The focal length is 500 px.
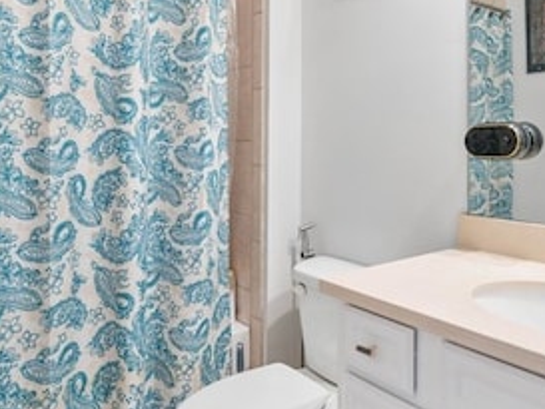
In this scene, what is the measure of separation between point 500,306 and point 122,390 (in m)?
1.26

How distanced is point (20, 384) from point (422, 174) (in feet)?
4.39

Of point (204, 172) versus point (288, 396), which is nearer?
point (288, 396)

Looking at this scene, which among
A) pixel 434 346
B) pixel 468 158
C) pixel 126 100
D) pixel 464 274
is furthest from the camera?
pixel 126 100

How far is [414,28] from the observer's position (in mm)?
1425

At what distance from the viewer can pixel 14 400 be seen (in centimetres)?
162

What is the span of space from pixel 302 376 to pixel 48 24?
51.3 inches

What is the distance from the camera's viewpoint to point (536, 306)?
1.06 m

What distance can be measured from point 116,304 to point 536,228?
1292 mm

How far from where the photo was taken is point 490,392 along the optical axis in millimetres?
812

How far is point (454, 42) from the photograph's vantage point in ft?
4.34

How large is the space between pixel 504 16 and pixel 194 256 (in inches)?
49.2

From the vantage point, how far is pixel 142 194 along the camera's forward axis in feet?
5.57

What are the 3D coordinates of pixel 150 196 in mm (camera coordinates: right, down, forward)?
(-404, -41, 1750)

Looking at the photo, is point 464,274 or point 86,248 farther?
point 86,248

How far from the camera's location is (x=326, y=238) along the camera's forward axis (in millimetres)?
1866

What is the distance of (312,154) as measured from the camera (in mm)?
1905

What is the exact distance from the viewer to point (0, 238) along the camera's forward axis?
152cm

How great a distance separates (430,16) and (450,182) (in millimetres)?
495

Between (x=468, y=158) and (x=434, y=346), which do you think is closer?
(x=434, y=346)

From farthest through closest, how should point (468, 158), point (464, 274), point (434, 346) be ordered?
point (468, 158), point (464, 274), point (434, 346)

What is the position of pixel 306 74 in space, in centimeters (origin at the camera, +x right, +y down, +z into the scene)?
(14, -52, 189)

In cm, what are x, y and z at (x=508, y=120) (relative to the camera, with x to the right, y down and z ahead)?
(63, -23, 125)
